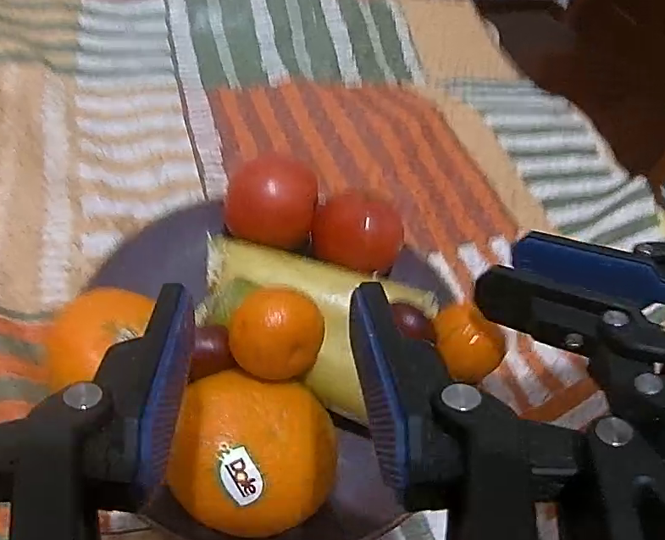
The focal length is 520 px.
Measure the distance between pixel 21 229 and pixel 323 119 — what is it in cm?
21.4

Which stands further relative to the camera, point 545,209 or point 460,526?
point 545,209

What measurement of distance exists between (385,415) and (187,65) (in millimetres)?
353

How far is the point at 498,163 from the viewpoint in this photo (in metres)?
0.36

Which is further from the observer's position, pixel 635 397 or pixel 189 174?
pixel 189 174

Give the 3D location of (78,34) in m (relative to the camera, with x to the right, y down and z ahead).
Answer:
(-0.196, -0.176, 0.337)

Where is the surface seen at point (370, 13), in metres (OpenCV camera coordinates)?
(0.039, -0.230, 0.430)

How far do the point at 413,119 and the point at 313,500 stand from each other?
0.28 m

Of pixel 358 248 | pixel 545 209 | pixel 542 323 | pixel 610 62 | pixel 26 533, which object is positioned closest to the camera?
pixel 26 533

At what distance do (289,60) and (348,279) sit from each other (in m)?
0.23

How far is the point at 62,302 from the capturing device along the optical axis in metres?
0.23

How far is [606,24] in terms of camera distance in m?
1.74

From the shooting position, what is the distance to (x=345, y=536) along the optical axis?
0.19 meters

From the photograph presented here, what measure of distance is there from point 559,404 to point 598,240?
0.13 m

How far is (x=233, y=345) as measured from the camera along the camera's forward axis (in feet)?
0.59

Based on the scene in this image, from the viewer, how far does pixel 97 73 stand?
33.0 centimetres

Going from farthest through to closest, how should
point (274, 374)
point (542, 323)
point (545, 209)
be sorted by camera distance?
1. point (545, 209)
2. point (274, 374)
3. point (542, 323)

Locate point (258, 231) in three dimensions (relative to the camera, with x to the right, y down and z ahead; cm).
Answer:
(-3.5, -1.8, 24.9)

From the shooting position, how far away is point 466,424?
0.257ft

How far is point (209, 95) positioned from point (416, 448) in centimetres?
33.1

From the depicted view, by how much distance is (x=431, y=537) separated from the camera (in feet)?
0.68

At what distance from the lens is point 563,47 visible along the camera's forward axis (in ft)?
5.95

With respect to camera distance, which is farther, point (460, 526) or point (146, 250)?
point (146, 250)
